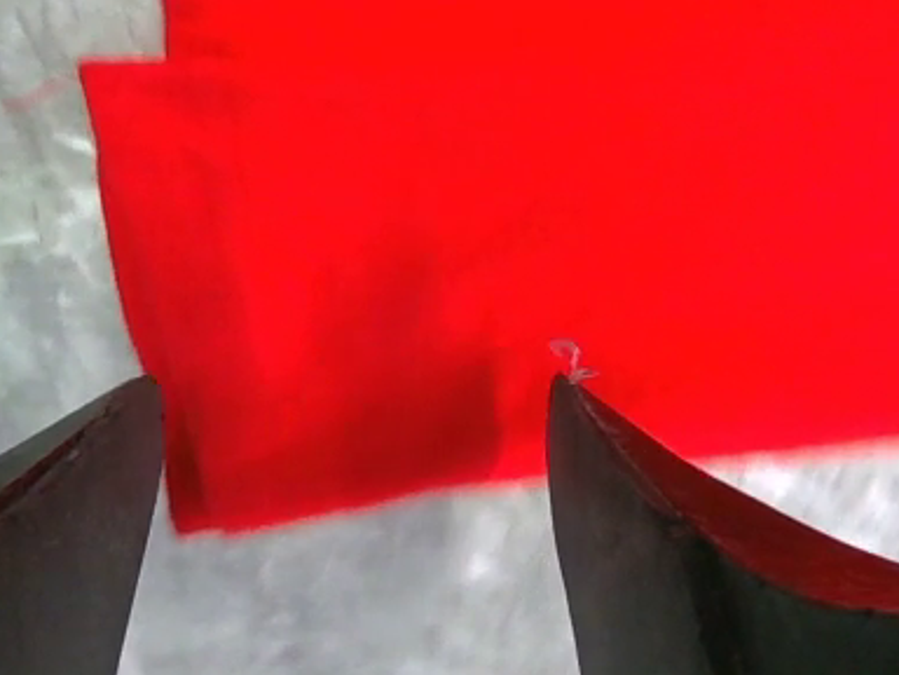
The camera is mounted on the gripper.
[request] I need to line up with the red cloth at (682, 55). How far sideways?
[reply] right 57 mm
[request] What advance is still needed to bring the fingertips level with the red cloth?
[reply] 52 mm
